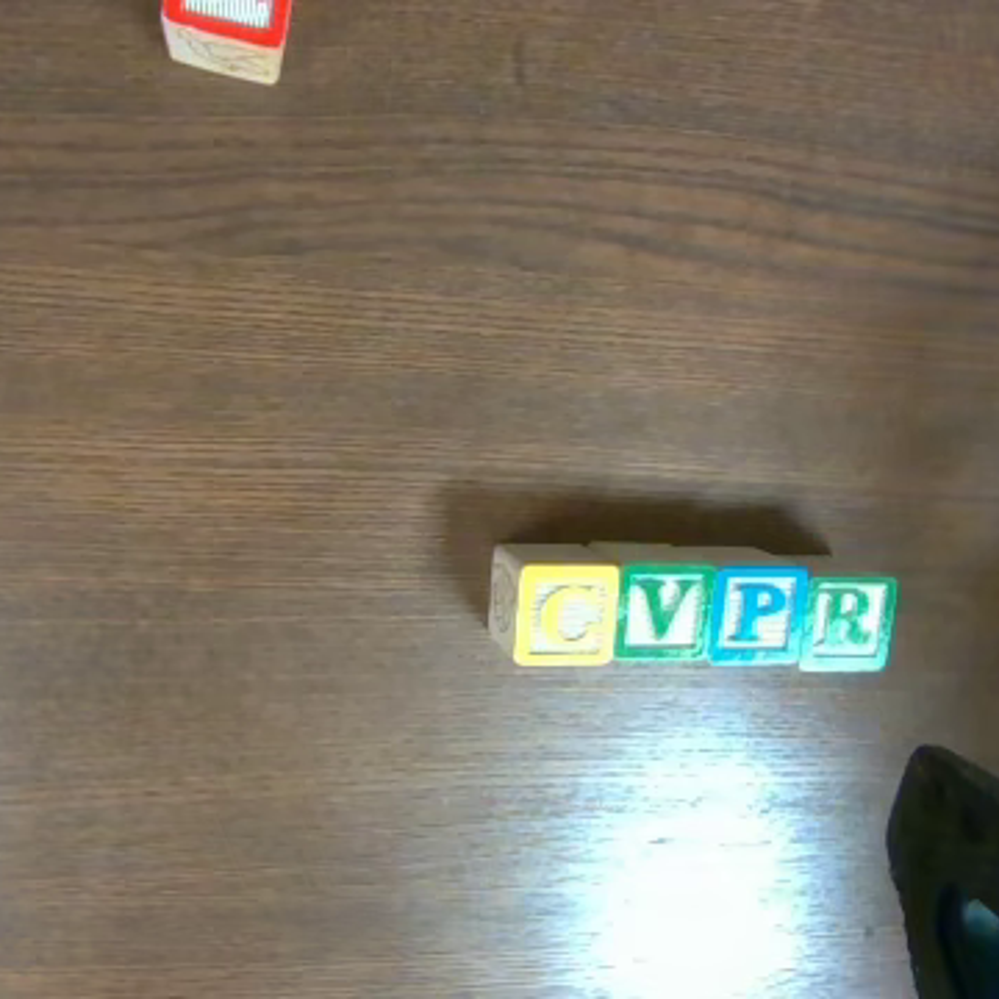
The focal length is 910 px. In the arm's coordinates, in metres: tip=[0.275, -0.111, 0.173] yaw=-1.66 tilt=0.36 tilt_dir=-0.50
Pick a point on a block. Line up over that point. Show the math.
Block: at (215, 45)
Spot straight below the gripper: (300, 534)
Error right in the picture ≈ -0.023 m
Error up in the picture ≈ 0.132 m
Picture right, in the arm's axes = (cos(yaw), sin(yaw)) = (cos(-1.66), sin(-1.66)) = (-0.089, -0.996)
Picture up, in the arm's axes = (-sin(yaw), cos(yaw)) = (0.996, -0.089)
Move = error right × picture right + error up × picture up = -0.023 × (-0.089, -0.996) + 0.132 × (0.996, -0.089) = (0.134, 0.011) m
Target = tip + move = (0.275, -0.111) + (0.134, 0.011) = (0.409, -0.100) m
Length of the move = √(0.134² + 0.011²) = 0.134 m
Lined up before the move (within 0.02 m)? 0.134 ≥ 0.02, so no
